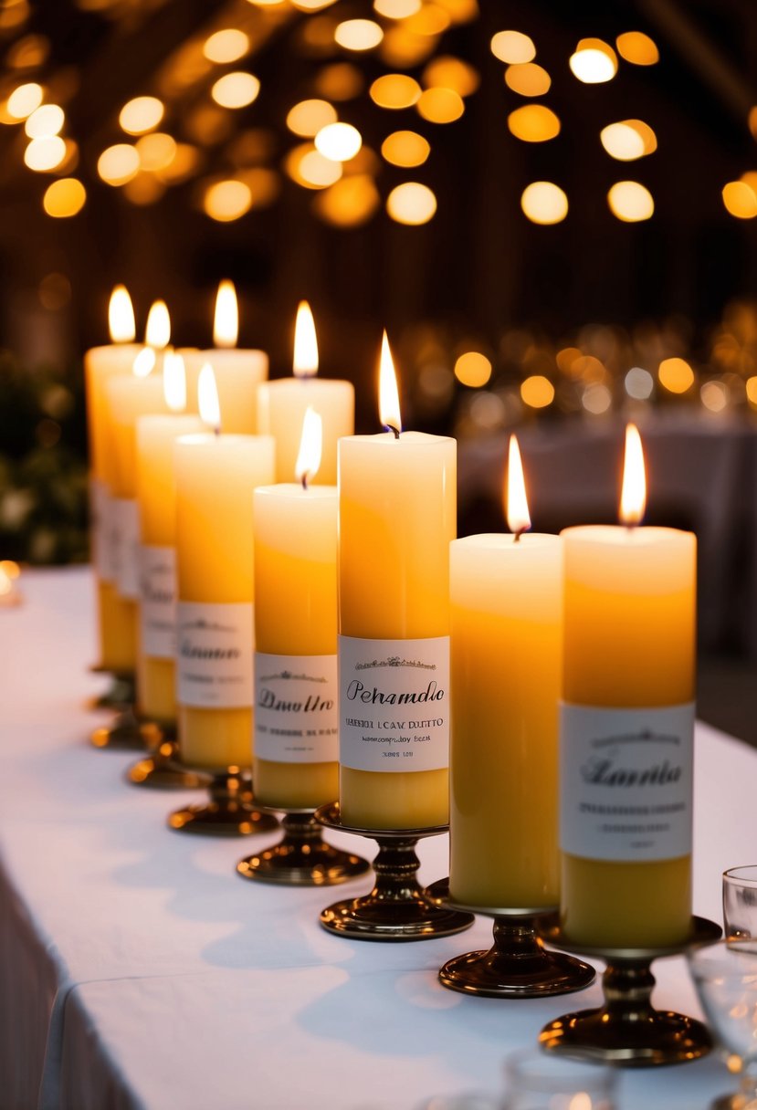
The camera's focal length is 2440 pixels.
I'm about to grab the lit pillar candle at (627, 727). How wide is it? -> I'd put it at 0.056 m.
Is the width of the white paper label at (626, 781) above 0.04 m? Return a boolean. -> True
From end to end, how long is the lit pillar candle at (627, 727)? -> I'd say 0.227 m.
